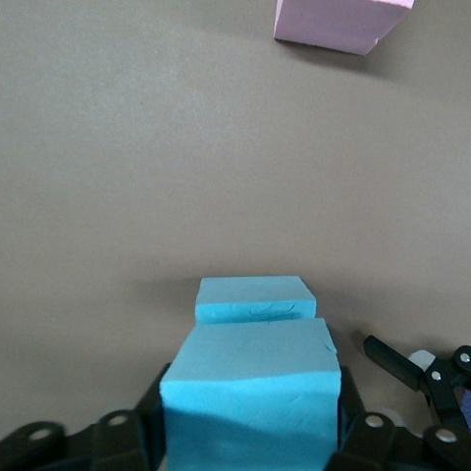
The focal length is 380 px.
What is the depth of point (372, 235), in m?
0.256
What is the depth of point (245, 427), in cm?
12.7
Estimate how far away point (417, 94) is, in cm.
24.7
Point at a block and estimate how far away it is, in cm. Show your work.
Position in the image: (351, 26)
Opposite edges: (275, 27), (392, 27)
Size in the image = 392 − 275 = 117 px
Real size ≈ 6.4 cm
Distance = focal length × real size ÷ size in the image = 380 × 6.4 ÷ 117 = 20.8 cm
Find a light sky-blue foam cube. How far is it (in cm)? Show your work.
Position in the image: (251, 390)
Opposite edges: (161, 394), (339, 394)
Size in the image = 339 − 161 = 178 px
Real size ≈ 5.9 cm
Distance = focal length × real size ÷ size in the image = 380 × 5.9 ÷ 178 = 12.6 cm
